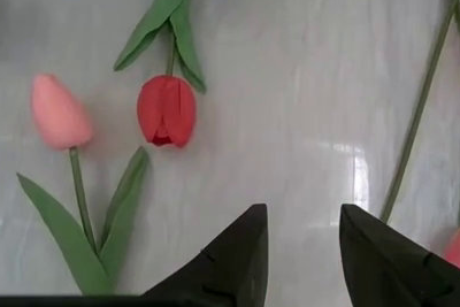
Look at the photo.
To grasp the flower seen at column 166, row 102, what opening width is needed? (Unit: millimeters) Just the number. 35
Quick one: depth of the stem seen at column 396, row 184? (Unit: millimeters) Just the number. 250
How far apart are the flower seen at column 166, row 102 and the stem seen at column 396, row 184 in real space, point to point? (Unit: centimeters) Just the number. 15.9
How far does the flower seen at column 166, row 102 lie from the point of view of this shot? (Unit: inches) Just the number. 9.0
